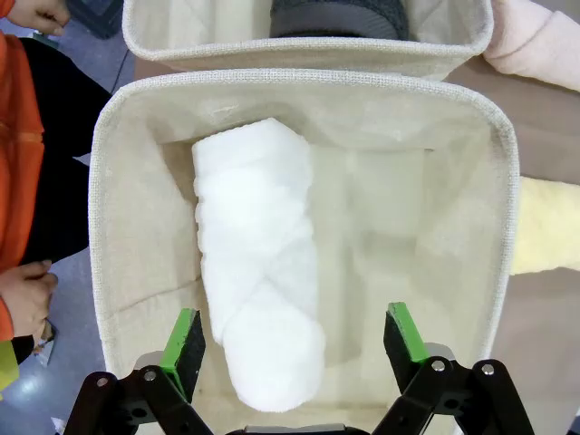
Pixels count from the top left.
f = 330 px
What distance separates the rolled white cloth towel from the camera? [mm] Format: JSON

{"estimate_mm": 217}

How wide does the rolled white cloth towel measure? [mm] Format: JSON

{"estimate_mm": 83}

